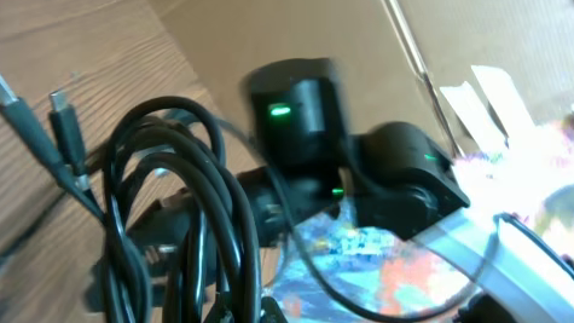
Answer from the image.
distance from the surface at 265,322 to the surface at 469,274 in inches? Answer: Approx. 12.3 in.
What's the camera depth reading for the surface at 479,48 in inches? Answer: Approx. 32.3 in.
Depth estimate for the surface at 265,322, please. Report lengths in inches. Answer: Approx. 2.9 in.
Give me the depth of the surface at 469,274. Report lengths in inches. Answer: Approx. 13.3 in.
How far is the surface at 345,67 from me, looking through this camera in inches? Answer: Approx. 34.0 in.
